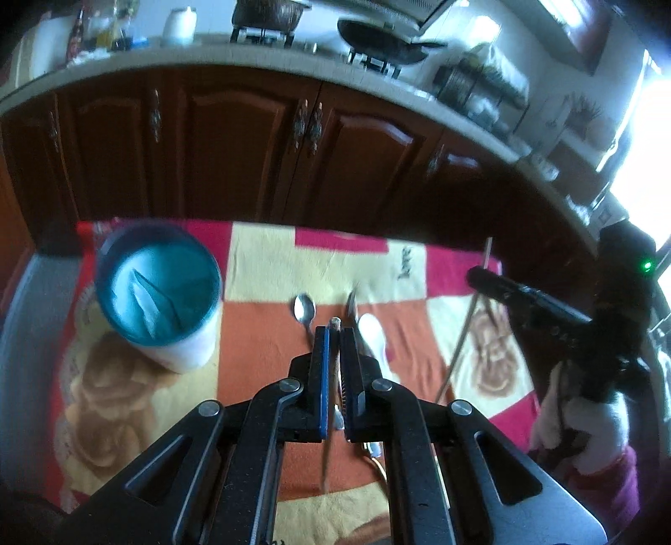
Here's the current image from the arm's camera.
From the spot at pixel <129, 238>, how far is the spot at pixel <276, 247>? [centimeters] 21.2 centimeters
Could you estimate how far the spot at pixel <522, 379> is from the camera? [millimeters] 394 millimeters
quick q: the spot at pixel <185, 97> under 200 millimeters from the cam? no
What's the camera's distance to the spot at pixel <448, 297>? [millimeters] 470 millimeters
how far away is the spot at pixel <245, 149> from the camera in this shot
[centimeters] 62.2 centimeters
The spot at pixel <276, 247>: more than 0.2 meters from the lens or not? yes
